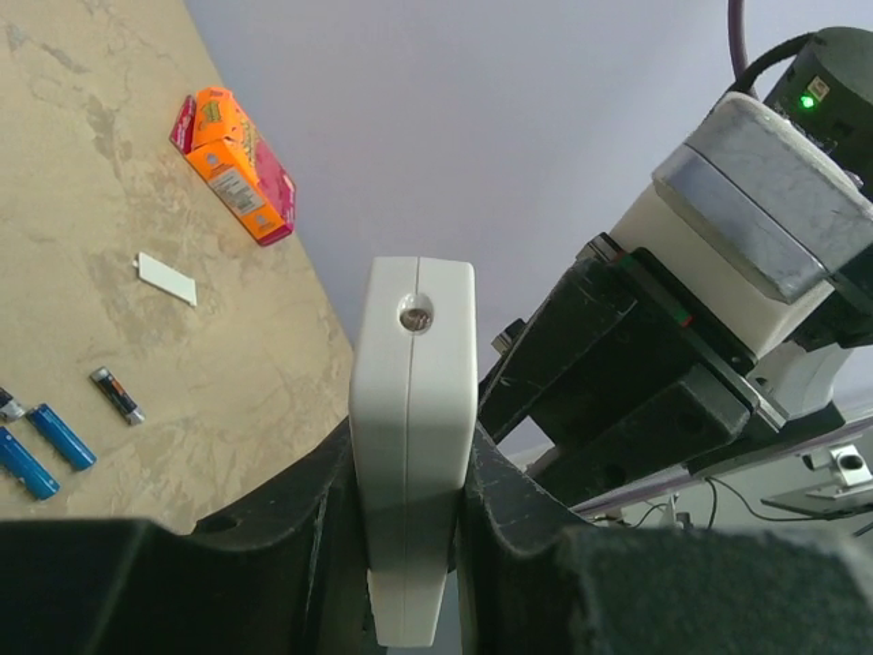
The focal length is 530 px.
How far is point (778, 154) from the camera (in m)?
0.107
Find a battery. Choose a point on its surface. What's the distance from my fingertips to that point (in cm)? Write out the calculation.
Where the fingertips would meet: pixel (415, 419), depth ≈ 14.8 cm
Battery: pixel (44, 419), depth ≈ 28.2 cm
Ahead = object depth - fingertip depth = 28.2 - 14.8 = 13.4 cm
Right of the fingertips ≈ -20.7 cm
Down from the fingertips ≈ 2.3 cm
Straight-line distance = √(ahead² + right² + down²) = √(13.4² + (-20.7)² + 2.3²) = 24.8 cm
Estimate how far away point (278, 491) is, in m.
0.087
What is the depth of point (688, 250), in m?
0.157
